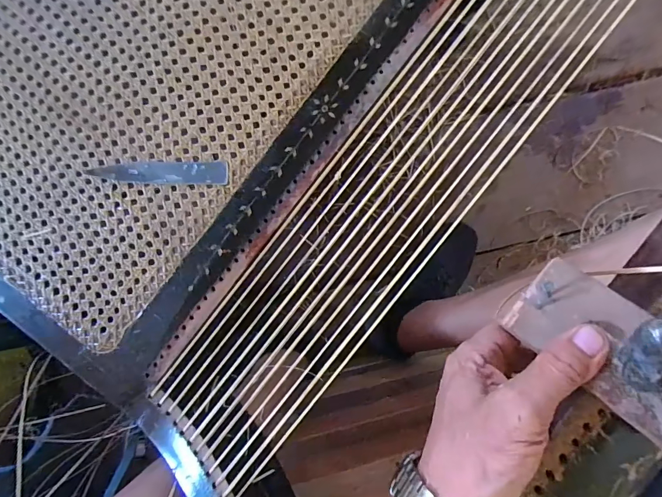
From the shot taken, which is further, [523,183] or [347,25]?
[523,183]

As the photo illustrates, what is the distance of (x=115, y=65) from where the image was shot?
38.1 cm

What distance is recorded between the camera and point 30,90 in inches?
15.11

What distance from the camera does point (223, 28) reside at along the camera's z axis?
1.240 ft

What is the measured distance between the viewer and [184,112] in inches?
15.00

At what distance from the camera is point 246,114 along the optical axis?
1.240 ft

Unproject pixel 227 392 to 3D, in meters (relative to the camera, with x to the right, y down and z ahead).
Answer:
(-0.103, 0.143, 0.369)

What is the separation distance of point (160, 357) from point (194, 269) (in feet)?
0.329

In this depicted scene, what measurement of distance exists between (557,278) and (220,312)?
11.83 inches

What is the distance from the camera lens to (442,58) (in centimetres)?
36.6

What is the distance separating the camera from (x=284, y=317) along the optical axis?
14.44 inches

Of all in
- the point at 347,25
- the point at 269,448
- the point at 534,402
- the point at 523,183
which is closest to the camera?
the point at 534,402

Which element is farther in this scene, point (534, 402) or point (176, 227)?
point (176, 227)

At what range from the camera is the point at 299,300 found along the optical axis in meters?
0.366

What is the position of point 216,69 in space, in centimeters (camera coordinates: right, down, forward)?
(-11.7, -18.3, 37.8)

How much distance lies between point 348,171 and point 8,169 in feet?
1.155

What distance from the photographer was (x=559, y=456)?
23.5 centimetres

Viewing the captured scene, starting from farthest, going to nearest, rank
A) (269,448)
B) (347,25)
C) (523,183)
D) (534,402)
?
1. (523,183)
2. (347,25)
3. (269,448)
4. (534,402)

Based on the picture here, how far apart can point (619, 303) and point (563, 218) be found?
57.0 centimetres

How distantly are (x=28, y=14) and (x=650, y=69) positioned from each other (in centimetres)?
98.8

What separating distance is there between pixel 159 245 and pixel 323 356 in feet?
0.667

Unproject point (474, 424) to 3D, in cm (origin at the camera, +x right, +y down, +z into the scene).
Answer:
(8.0, 9.7, 20.6)
